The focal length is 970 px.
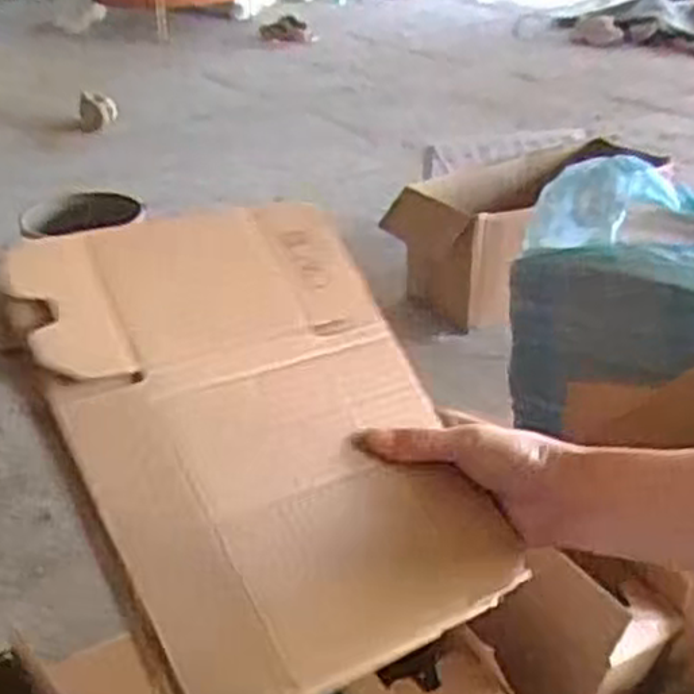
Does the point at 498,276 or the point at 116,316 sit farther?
the point at 498,276

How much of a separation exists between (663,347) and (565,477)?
65.3 centimetres

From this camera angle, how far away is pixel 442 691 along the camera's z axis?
2.271ft

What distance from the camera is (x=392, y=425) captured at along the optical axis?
550 millimetres

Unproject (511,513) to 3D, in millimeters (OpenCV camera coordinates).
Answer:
(89, 91, 531)

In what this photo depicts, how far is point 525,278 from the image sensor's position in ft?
3.800

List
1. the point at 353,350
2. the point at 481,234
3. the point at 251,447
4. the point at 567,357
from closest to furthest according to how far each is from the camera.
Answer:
1. the point at 251,447
2. the point at 353,350
3. the point at 567,357
4. the point at 481,234

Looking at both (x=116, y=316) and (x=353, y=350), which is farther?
(x=353, y=350)

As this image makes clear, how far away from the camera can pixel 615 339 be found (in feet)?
3.757

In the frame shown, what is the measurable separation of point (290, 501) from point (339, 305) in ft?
0.441

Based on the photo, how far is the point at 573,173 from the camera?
49.07 inches

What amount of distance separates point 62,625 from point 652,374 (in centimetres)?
91.1

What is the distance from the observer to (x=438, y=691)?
0.692m

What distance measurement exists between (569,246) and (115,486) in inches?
32.67

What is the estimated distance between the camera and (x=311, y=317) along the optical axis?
22.09 inches

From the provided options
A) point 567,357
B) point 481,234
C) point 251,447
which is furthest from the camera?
point 481,234

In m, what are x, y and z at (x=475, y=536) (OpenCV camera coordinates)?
(0.069, 0.102, 0.518)

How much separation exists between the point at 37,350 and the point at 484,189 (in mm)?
1844

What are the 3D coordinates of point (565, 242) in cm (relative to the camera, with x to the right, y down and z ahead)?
(25.4, -12.0, 118.2)

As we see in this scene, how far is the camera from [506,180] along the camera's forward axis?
2.266 m

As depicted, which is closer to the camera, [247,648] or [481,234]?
[247,648]

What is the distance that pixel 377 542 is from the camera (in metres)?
0.498

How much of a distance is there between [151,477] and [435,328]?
1.747m
